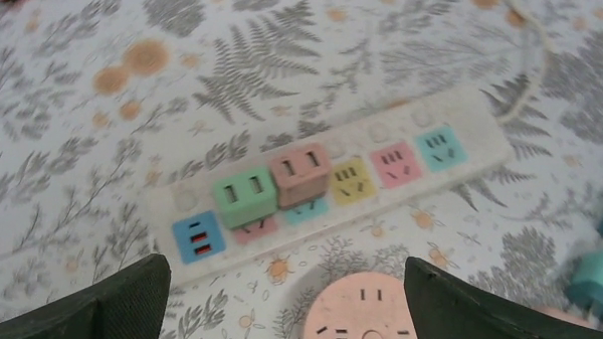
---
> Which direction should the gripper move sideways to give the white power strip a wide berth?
left
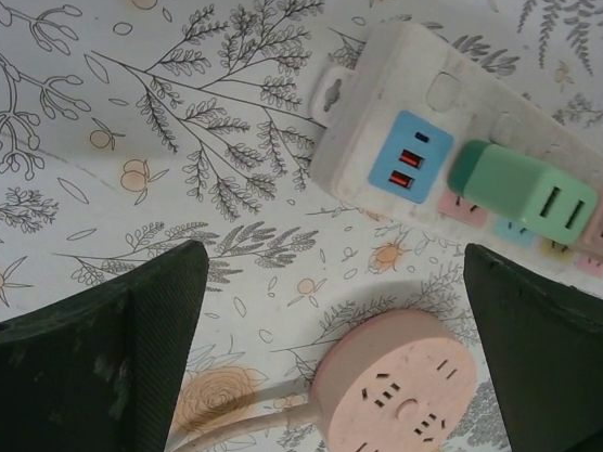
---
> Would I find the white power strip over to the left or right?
right
